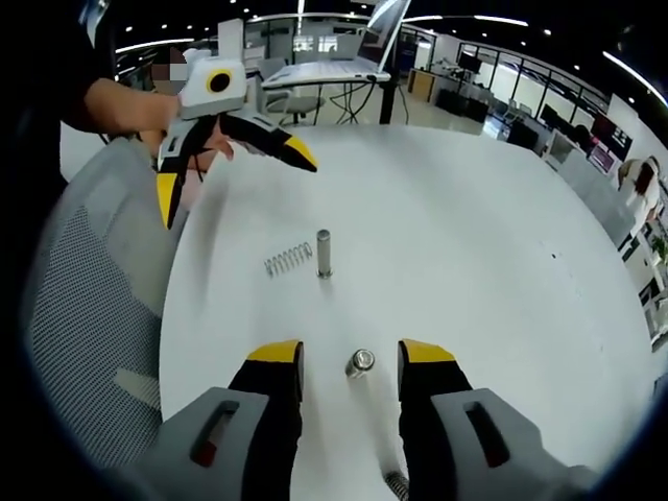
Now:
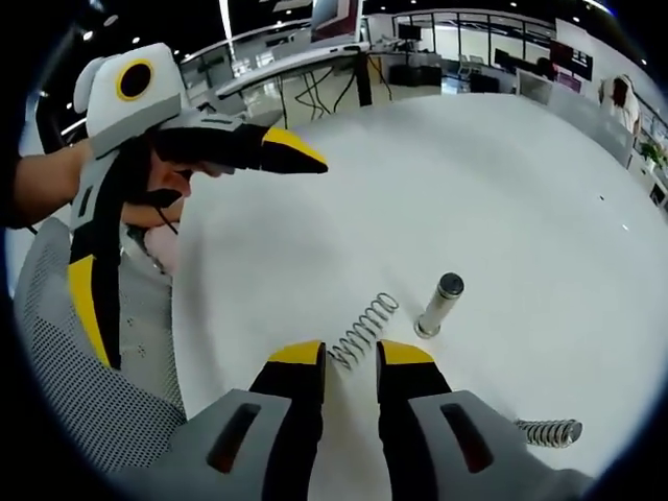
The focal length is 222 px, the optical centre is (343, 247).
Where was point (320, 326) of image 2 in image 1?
[279, 255]
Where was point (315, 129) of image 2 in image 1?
[333, 137]
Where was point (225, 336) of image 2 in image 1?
[224, 248]
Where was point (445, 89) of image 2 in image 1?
[487, 127]
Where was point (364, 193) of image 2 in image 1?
[340, 192]
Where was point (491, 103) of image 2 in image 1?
[501, 151]
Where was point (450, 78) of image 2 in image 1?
[495, 119]
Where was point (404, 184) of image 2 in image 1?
[370, 194]
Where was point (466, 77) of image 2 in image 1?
[509, 122]
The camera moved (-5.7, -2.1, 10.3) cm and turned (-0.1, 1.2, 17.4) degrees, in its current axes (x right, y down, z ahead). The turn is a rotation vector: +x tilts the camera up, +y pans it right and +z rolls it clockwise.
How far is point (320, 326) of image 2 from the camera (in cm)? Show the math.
In image 1: (279, 255)
Lens distortion: small
With the camera's turn undone = (279, 255) rotated by (0.1, -1.2, -17.4) degrees = (279, 274)
Disparity in y = 274 - 326 = -52 px
Pixels from centre = 274 - 247 = 27 px
Depth = (focal length * move down - pixels from centre * move ahead) / disparity = (222 * (-2.1) - 27 * 10.3) / (-52) = (-466.2 - 278.1) / (-52) = -744.3 / (-52) = 14.3 cm
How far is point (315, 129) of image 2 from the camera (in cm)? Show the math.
In image 1: (333, 137)
Lens distortion: too large to triangulate
Depth: about 36.3 cm
